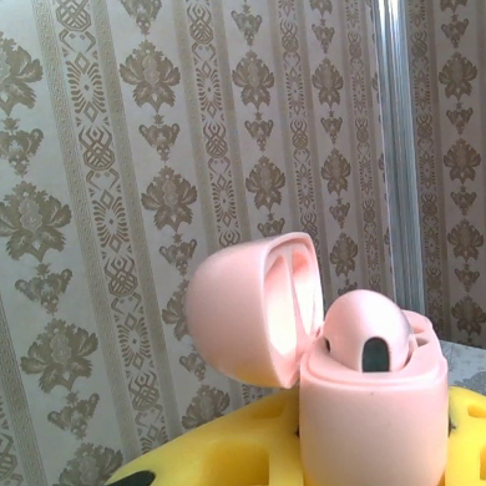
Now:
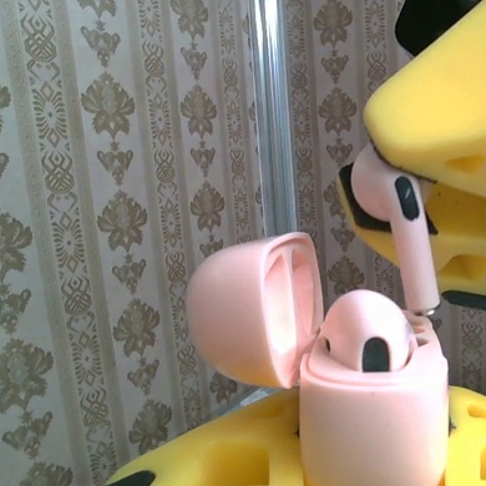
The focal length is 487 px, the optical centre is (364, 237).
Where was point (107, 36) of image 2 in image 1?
[252, 18]
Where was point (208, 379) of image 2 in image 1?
hidden
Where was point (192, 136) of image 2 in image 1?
[322, 106]
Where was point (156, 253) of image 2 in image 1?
[293, 213]
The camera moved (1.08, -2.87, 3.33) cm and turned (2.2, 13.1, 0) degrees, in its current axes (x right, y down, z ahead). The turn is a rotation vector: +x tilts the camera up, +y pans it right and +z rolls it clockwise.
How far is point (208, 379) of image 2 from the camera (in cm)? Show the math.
In image 1: hidden, so can't triangulate
Depth ≈ 72.1 cm
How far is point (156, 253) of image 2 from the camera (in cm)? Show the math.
In image 1: (293, 213)
Lens distortion: small
Corrected for the turn = (293, 213) rotated by (-2.2, -13.1, 0) degrees = (173, 231)
Parallax in y = 231 - 253 = -22 px
Pixels from centre = 231 - 237 = -6 px
Depth = (focal length · move down - pixels from centre · move ahead) / parallax = (487 · (-2.87) - (-6) · 3.33) / (-22) = (-1397.69 - (-19.98)) / (-22) = -1377.71 / (-22) = 62.6 cm
